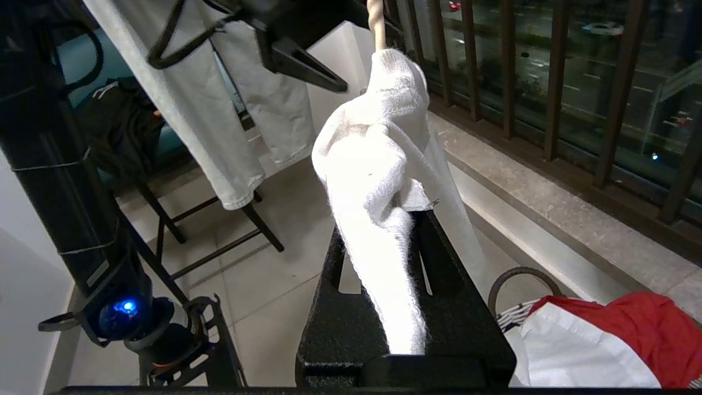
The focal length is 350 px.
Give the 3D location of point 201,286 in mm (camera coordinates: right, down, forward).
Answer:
(-547, 320, 1265)

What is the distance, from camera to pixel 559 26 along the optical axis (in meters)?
0.641

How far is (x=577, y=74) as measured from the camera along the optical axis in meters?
0.673

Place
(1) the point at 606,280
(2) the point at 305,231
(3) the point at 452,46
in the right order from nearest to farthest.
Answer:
(1) the point at 606,280, (3) the point at 452,46, (2) the point at 305,231

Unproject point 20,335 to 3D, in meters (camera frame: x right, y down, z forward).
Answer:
(-0.811, 0.336, 0.849)

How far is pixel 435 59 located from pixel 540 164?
445mm

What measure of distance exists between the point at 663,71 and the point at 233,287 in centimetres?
123.5

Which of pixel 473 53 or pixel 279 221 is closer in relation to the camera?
pixel 473 53

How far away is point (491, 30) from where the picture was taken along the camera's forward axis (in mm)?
813

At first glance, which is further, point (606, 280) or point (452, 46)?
point (452, 46)

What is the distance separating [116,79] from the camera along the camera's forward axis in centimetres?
81.9

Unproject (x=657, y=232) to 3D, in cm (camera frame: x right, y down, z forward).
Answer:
(55.1, 6.3, 63.2)

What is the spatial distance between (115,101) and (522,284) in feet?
3.546

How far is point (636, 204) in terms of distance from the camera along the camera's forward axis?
666 millimetres

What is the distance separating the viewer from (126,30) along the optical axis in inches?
22.03

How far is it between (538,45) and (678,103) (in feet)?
0.899

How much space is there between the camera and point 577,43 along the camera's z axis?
2.102ft

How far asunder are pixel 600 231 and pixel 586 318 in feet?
0.848

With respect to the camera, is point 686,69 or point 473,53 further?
point 473,53

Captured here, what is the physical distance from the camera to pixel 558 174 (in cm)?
80.4

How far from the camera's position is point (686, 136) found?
1.807 feet

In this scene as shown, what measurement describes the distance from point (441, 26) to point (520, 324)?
76.7 cm

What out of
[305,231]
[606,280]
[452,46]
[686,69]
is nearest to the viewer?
[686,69]
